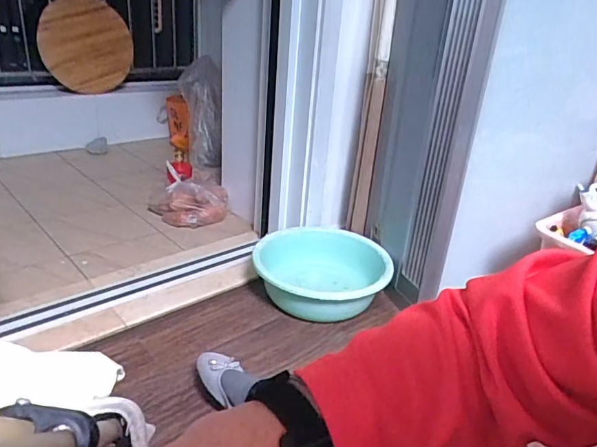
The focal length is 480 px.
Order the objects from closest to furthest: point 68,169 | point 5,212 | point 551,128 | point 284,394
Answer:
point 284,394 < point 551,128 < point 5,212 < point 68,169

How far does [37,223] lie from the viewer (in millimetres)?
1528

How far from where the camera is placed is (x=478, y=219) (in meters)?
1.181

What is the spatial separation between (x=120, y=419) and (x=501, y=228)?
1110mm

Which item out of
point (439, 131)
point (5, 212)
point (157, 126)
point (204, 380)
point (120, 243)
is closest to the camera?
point (204, 380)

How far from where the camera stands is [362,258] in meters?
1.259

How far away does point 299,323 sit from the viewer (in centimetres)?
113.1

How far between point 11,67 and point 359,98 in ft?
5.512

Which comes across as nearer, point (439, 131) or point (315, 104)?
point (439, 131)

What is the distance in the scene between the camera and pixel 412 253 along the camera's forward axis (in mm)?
1177

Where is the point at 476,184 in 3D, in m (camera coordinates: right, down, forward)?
(0.423, -0.092, 1.135)

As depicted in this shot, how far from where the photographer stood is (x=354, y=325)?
45.41 inches

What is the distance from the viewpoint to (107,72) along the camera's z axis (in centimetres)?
220.2

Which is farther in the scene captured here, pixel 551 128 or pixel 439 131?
pixel 551 128

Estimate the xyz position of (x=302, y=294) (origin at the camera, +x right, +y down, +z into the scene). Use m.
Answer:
(0.009, 0.160, 1.072)

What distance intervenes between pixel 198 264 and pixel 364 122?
0.582 metres

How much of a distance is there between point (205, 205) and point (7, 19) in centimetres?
142.1

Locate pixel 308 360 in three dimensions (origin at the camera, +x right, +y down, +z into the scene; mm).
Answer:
(21, 299, 1041)

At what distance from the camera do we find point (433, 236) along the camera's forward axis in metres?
1.162

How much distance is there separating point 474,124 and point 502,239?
34.6 centimetres

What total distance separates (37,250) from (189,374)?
2.302ft

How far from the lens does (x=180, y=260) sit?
1333mm

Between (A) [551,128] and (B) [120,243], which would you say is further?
(B) [120,243]
